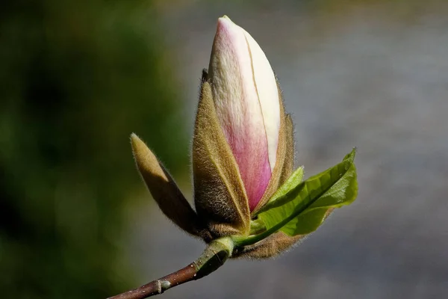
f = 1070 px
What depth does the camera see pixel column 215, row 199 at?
Estimated at 12.4in.
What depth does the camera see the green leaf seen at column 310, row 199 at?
Estimated at 11.9in.
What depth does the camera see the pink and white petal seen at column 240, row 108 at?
Estimated at 12.2in.
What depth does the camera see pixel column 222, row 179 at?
Estimated at 12.2in.
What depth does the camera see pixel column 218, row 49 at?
Estimated at 12.2in.
